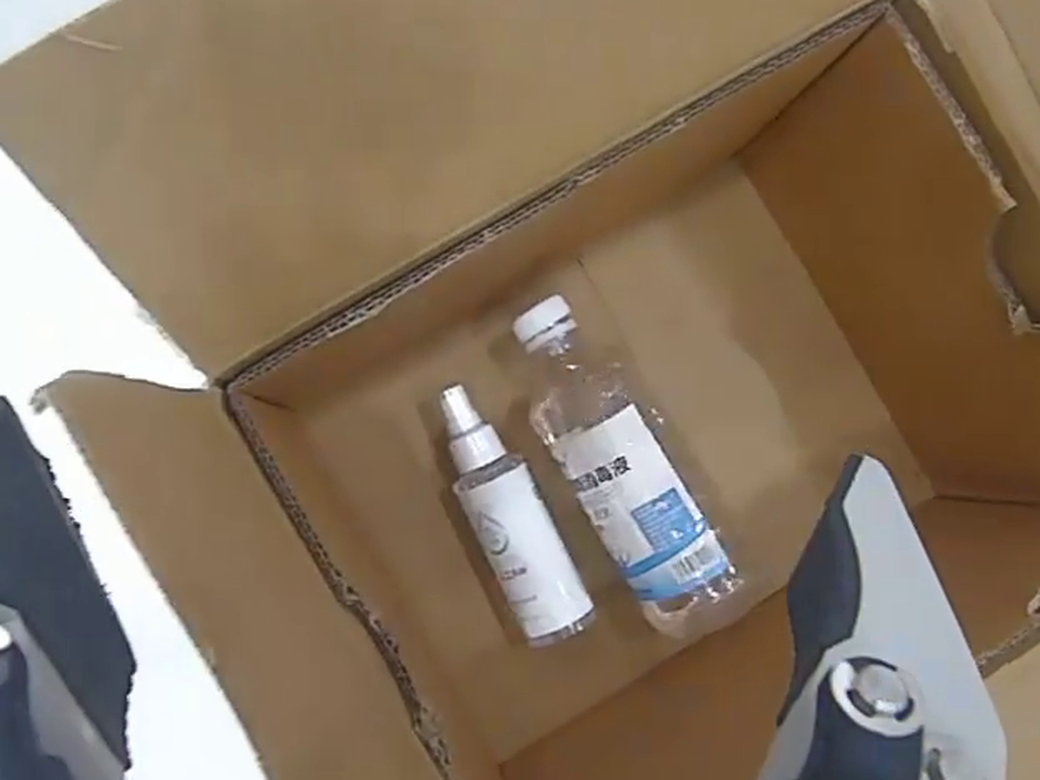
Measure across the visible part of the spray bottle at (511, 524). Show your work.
Real span ≈ 14.2 cm
Edge pixels: (445, 388), (565, 635)
Span in pixels = sqrt((565 - 445)^2 + (635 - 388)^2) = 275 px
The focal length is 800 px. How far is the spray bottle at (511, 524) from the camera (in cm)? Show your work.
Distance from the camera = focal length * real span / span in pixels = 800 * 14.2 / 275 = 41.3 cm
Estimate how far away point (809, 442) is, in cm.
44.9
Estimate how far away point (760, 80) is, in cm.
29.7
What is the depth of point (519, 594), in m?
0.408
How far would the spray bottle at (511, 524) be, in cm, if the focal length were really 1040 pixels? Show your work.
Distance from the camera = focal length * real span / span in pixels = 1040 * 14.2 / 275 = 53.7 cm
